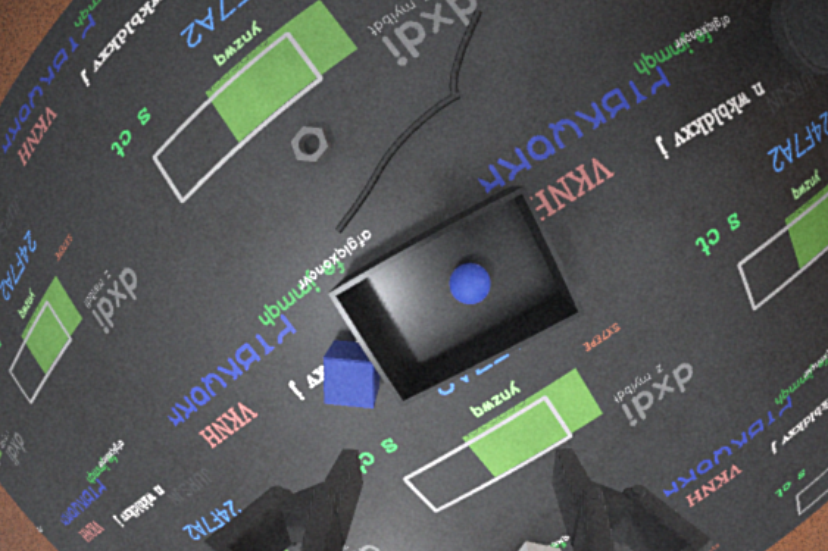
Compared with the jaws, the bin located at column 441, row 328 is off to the left.
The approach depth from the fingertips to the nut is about 19.7 centimetres.
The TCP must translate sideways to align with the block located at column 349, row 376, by 8.1 centimetres to the left.
